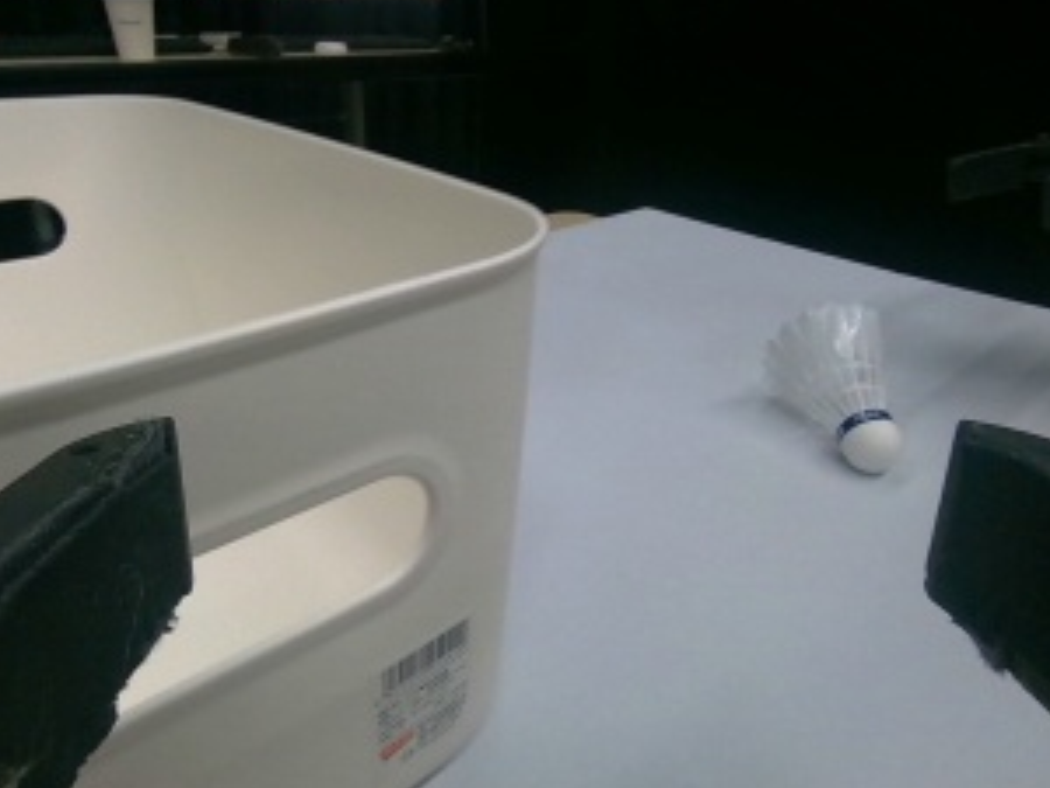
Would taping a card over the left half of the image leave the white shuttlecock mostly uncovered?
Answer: yes
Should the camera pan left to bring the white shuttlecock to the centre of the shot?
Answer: no
